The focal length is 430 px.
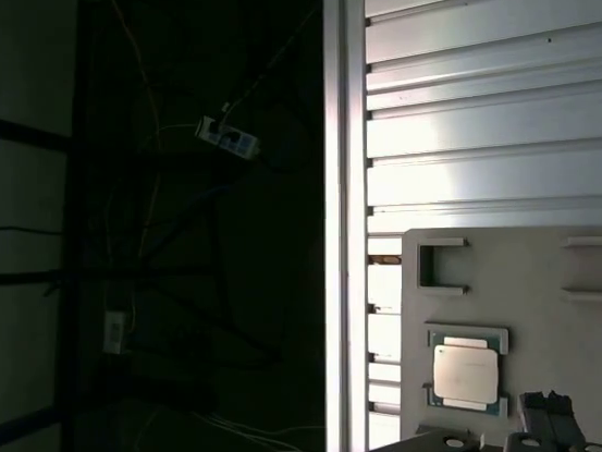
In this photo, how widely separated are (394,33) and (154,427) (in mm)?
1306

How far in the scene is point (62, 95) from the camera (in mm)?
1408

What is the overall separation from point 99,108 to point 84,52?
0.693 ft

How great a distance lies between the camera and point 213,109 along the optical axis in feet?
4.08

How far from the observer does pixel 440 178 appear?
12.16 inches

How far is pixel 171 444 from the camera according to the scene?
1241 mm

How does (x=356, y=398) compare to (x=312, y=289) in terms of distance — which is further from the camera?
(x=312, y=289)

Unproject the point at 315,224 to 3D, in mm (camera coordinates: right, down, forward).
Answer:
(36, -2, 1117)

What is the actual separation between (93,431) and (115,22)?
51.81 inches

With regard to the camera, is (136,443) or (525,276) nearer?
(525,276)

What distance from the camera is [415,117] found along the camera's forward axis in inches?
12.50

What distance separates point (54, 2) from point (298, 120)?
3.001 feet

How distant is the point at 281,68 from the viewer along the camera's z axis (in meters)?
1.18

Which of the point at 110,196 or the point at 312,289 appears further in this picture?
the point at 110,196

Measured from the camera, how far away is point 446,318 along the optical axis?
293 millimetres

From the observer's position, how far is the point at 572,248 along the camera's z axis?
273 mm

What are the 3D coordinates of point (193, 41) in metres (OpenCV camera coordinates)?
(-0.317, -0.541, 1.283)

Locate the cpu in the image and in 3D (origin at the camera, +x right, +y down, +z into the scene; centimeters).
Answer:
(464, 373), at (10.5, 9.5, 27.4)
